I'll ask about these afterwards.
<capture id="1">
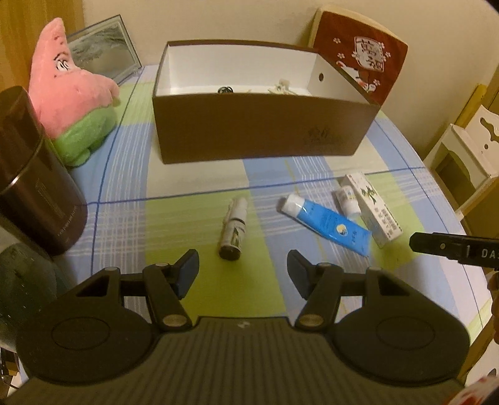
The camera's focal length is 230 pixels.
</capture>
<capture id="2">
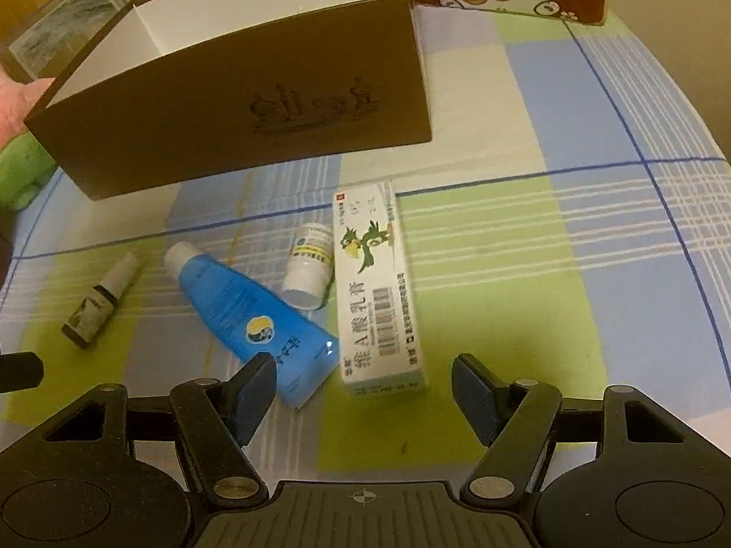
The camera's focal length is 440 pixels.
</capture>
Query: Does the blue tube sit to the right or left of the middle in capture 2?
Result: left
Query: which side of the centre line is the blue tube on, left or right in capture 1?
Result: right
